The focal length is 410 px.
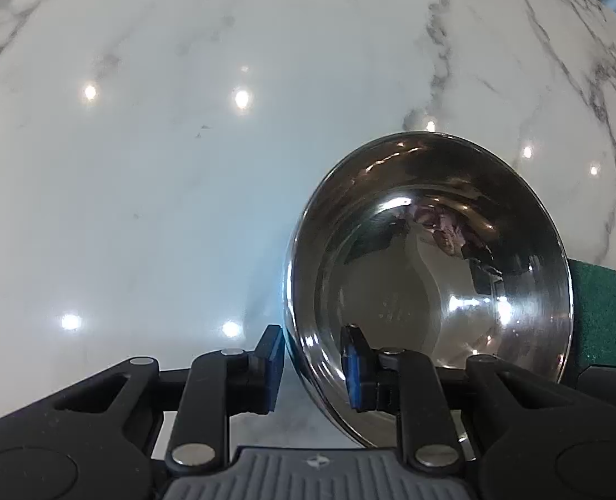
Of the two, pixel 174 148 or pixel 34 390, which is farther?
pixel 174 148

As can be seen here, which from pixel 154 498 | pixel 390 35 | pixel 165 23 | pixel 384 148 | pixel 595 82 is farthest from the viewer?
pixel 595 82

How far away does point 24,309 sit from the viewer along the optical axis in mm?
167

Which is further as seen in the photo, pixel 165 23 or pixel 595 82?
pixel 595 82

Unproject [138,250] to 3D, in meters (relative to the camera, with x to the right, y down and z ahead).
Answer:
(-0.082, 0.000, 0.189)

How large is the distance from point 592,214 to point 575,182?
0.031m

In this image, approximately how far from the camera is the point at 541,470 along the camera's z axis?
0.164 ft

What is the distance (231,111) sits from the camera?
220 millimetres

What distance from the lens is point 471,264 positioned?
7.24 inches

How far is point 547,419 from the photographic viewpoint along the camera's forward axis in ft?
0.200

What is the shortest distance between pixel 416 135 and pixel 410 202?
34 mm

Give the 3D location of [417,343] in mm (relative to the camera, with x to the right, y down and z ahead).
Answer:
(49, 42, 179)

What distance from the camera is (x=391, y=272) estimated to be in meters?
0.181

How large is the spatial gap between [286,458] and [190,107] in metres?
0.201

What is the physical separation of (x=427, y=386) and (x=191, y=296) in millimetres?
134

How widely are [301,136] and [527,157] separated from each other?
17.5cm

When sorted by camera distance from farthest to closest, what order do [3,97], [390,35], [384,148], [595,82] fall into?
[595,82]
[390,35]
[3,97]
[384,148]

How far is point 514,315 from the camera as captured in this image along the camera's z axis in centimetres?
17.2

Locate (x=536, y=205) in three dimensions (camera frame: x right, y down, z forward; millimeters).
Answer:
(100, -19, 161)

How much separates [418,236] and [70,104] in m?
0.200

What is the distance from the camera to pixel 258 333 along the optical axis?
0.195m

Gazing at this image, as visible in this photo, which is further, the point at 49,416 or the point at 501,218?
the point at 501,218

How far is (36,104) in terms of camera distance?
0.623 feet
